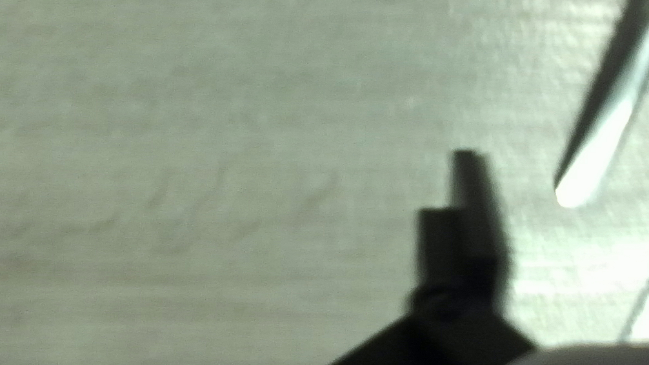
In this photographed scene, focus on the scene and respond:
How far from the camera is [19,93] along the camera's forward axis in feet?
0.62

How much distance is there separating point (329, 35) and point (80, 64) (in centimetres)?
6.3

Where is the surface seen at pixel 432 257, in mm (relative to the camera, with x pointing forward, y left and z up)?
(122, -19, -13)

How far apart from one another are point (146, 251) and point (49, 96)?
0.223ft

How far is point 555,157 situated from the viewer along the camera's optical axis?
0.637 feet

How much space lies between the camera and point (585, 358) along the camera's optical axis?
0.08m

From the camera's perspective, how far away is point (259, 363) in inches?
11.40

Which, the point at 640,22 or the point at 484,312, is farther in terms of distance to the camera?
the point at 640,22

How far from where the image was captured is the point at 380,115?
0.612 feet

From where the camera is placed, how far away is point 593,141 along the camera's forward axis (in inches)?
7.35

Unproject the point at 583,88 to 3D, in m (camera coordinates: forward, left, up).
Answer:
(0.175, -0.067, 0.024)

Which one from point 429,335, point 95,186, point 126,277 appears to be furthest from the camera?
point 126,277

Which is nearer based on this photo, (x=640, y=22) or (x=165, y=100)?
(x=640, y=22)

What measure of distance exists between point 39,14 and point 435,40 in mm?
93

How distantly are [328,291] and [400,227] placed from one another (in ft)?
0.14

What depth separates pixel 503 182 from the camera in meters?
0.20

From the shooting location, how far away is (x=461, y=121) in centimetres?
18.6

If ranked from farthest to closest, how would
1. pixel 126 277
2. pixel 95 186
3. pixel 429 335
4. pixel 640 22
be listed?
pixel 126 277, pixel 95 186, pixel 640 22, pixel 429 335

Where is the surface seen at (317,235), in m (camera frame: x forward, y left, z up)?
(0.226, 0.002, -0.017)

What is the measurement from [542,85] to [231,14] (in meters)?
0.08

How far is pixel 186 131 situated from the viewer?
7.66 inches

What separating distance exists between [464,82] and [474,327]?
0.296ft

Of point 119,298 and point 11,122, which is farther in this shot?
point 119,298
